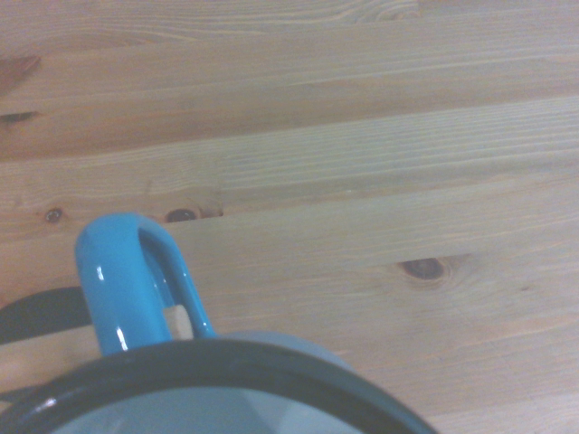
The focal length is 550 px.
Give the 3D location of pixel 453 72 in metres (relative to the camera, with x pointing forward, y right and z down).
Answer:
(0.406, 0.120, -0.106)

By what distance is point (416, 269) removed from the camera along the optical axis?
0.350 m

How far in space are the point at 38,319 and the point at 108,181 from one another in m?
0.097

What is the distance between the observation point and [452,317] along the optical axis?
0.339m

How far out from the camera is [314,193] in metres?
0.367

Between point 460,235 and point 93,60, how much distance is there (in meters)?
0.284

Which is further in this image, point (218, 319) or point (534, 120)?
point (534, 120)

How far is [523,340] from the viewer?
1.103 ft

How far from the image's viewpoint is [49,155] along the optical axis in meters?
0.371

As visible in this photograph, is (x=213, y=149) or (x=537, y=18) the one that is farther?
(x=537, y=18)

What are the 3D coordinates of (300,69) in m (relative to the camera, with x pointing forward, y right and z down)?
(0.402, 0.008, -0.108)

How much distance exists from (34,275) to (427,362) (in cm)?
24.5

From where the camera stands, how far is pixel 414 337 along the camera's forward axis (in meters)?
0.334

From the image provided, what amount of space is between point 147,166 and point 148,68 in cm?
7.9

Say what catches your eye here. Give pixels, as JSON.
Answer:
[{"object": "blue handle", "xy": [136, 289]}]

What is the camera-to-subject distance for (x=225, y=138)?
1.245 ft

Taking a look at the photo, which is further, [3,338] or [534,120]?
[534,120]

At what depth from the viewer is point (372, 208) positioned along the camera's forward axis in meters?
0.364
